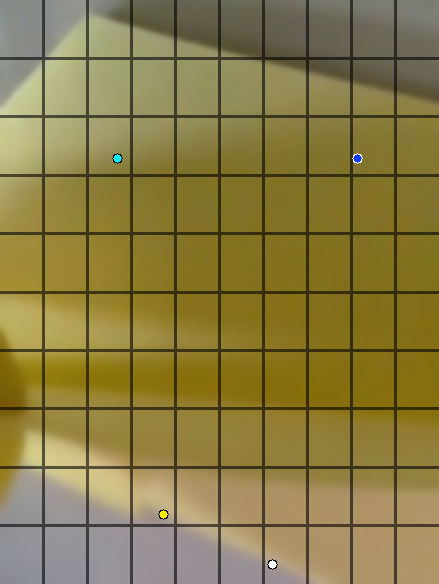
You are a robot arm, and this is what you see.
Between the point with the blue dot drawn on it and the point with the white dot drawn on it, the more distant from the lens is the point with the white dot drawn on it.
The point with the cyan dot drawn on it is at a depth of 101 millimetres.
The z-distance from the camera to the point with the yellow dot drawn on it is 152 millimetres.
